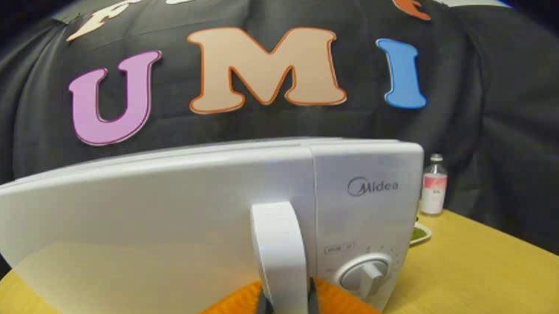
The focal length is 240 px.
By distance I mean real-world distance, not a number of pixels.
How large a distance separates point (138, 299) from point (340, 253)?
0.161 metres

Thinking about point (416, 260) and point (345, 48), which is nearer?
point (416, 260)

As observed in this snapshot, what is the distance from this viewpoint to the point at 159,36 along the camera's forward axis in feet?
1.592

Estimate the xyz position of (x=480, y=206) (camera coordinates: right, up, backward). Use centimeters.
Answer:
(72.5, -16.3, -60.9)

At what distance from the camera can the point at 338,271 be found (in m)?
0.134

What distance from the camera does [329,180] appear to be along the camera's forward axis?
0.413ft

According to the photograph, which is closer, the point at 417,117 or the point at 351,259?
the point at 351,259

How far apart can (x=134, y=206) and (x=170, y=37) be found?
57.3cm

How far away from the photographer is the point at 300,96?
55.3 centimetres

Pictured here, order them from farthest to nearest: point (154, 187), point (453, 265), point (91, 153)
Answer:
1. point (91, 153)
2. point (453, 265)
3. point (154, 187)

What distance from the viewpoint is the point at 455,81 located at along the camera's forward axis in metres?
0.551

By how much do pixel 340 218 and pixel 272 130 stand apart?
445mm

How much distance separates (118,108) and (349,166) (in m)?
0.600

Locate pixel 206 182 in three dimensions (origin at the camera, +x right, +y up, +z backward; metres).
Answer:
(-0.038, -0.014, -0.118)

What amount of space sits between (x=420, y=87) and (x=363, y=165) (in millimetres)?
631

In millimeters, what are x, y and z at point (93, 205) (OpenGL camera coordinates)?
(-119, -28, -113)

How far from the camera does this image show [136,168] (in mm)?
114

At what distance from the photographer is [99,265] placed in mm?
121

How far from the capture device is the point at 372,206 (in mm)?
132

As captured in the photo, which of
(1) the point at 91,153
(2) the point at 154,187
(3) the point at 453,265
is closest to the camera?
(2) the point at 154,187

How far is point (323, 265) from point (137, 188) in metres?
0.123

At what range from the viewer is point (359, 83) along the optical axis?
56.2 centimetres

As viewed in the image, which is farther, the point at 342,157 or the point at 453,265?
the point at 453,265
